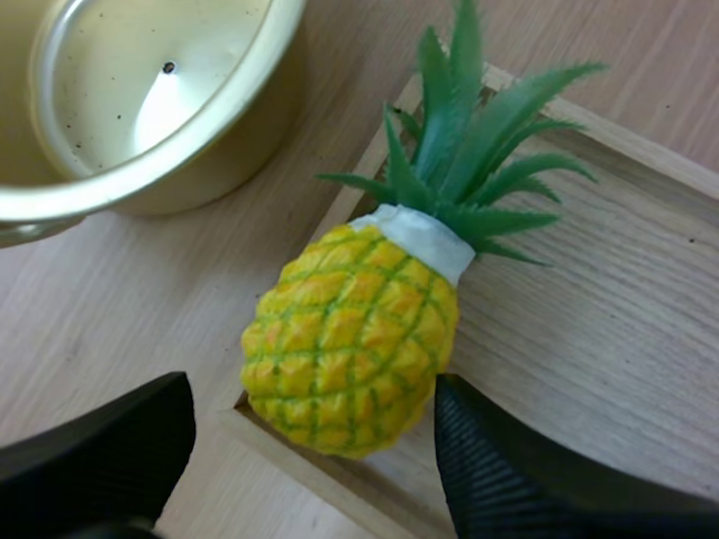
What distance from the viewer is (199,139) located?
0.377 feet

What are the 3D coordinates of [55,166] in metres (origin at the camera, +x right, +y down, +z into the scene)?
(-0.133, -0.047, 0.187)

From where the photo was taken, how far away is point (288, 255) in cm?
18.2

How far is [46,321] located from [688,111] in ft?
0.927

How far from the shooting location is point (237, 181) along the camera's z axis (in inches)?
7.04

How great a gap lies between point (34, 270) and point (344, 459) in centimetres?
16.3

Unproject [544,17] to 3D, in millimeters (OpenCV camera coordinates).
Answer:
(76, -107, 180)

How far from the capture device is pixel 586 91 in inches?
6.86

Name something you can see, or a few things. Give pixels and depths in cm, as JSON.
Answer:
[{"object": "wooden tray", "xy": [594, 337], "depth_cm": 15.5}]

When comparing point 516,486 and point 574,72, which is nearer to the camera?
point 516,486

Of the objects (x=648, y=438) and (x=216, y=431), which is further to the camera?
(x=216, y=431)

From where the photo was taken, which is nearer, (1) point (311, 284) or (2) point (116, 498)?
(2) point (116, 498)

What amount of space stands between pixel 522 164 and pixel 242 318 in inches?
4.83

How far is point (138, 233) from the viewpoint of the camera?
192 millimetres

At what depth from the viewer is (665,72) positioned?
17.1 cm

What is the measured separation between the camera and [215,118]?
0.378ft

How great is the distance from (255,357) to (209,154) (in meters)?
0.072

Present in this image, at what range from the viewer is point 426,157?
124 millimetres
